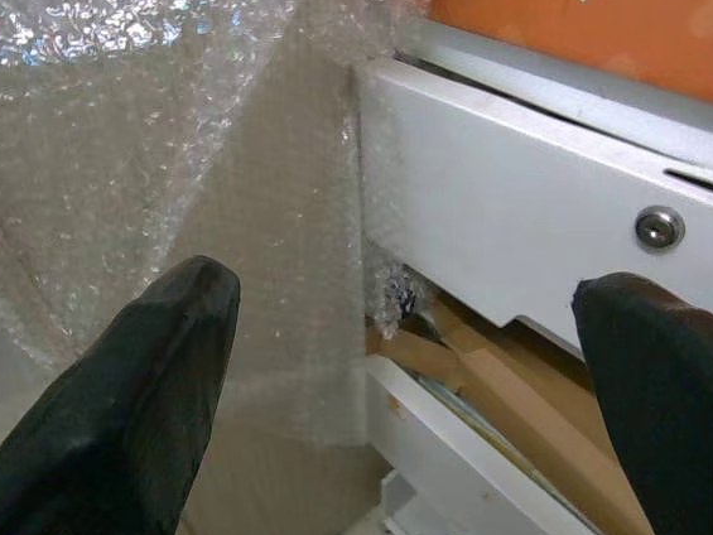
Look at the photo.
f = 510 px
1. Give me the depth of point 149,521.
approximately 66 millimeters
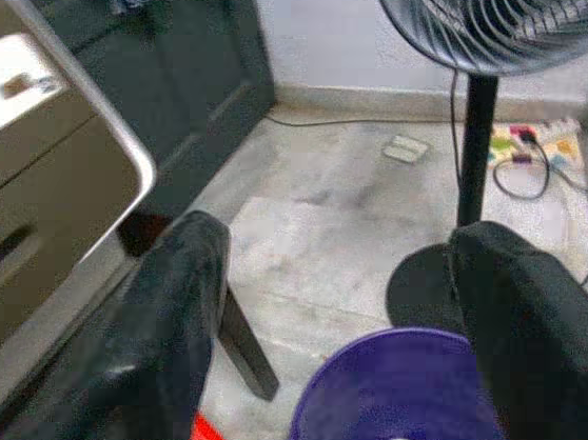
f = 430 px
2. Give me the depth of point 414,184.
approximately 1115 millimeters
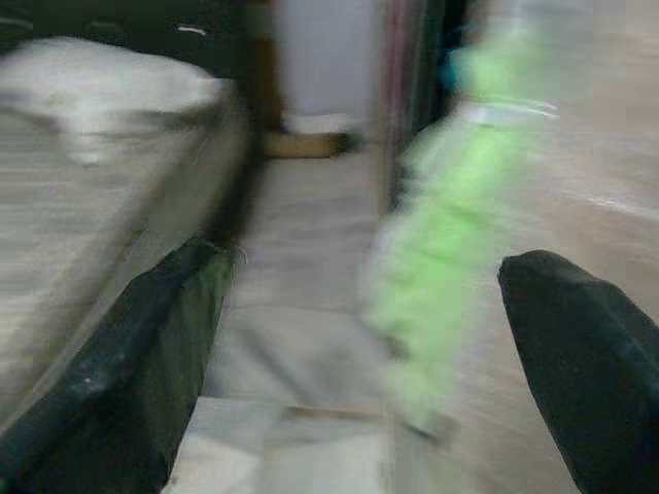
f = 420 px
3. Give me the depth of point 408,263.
approximately 707 millimeters
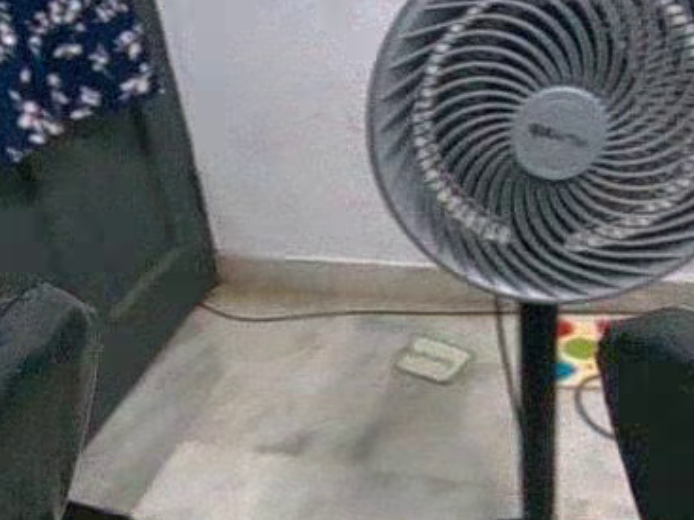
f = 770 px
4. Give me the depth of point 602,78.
approximately 524 millimeters
